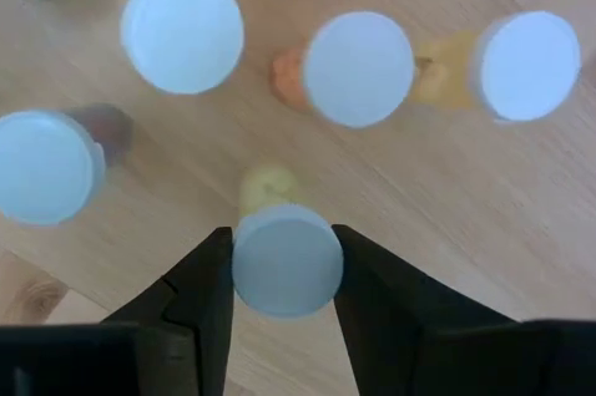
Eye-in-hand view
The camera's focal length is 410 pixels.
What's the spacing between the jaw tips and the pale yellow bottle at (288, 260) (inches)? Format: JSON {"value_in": 0.8}
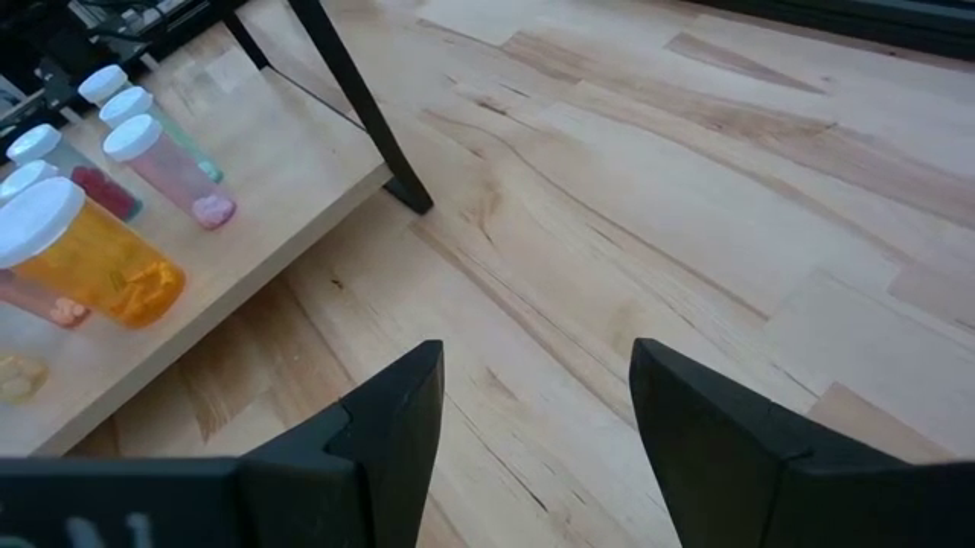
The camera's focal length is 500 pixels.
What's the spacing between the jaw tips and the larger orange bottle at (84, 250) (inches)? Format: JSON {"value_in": 8.4}
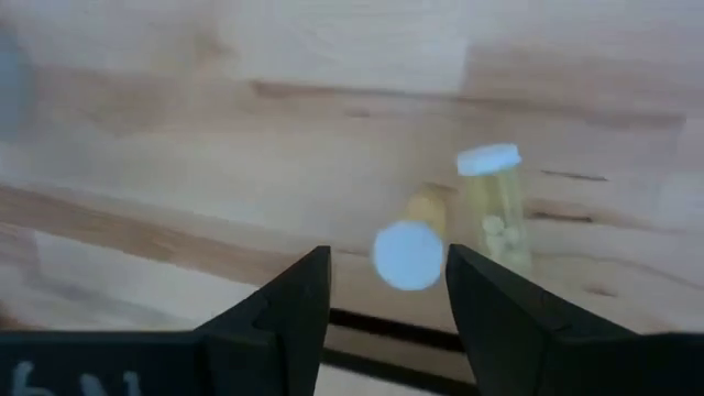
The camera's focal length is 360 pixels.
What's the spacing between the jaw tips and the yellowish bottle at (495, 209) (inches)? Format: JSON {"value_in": 3.7}
